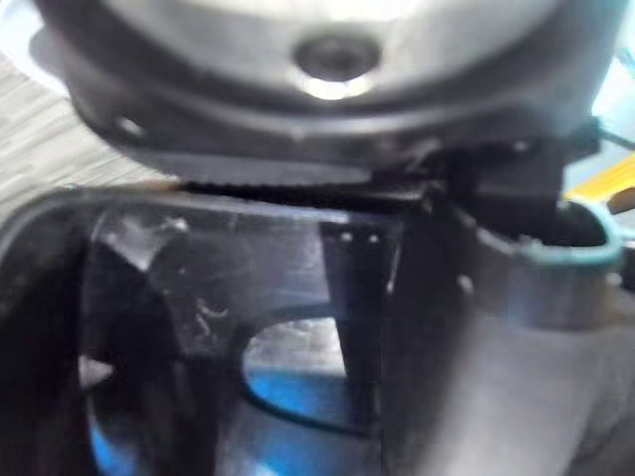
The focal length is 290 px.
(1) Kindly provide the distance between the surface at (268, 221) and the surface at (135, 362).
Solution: About 7.5 centimetres.
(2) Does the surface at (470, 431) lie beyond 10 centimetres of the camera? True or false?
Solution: false
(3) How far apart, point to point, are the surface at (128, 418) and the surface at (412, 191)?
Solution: I'd say 16.2 centimetres.
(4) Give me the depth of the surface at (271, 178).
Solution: Estimated at 6.1 centimetres.
